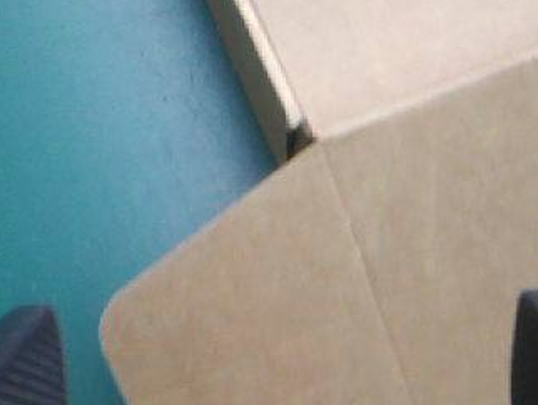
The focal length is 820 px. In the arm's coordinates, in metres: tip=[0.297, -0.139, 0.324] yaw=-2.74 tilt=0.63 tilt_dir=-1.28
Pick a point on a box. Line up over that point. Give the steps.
Box: at (324, 307)
Spot straight below the gripper: (244, 361)
Offset right in the picture ≈ 0.030 m
Offset up in the picture ≈ 0.019 m
Picture right, in the arm's axes = (cos(yaw), sin(yaw)) = (cos(-2.74), sin(-2.74)) = (-0.920, -0.391)
Picture up, in the arm's axes = (-sin(yaw), cos(yaw)) = (0.391, -0.920)
Move = offset right × picture right + offset up × picture up = 0.030 × (-0.920, -0.391) + 0.019 × (0.391, -0.920) = (-0.020, -0.029) m
Goal = tip + move = (0.297, -0.139) + (-0.020, -0.029) = (0.277, -0.168) m
Length of the move = √((-0.020)² + (-0.029)²) = 0.035 m
Lined up before moving (within 0.02 m)? 0.035 ≥ 0.02, so no
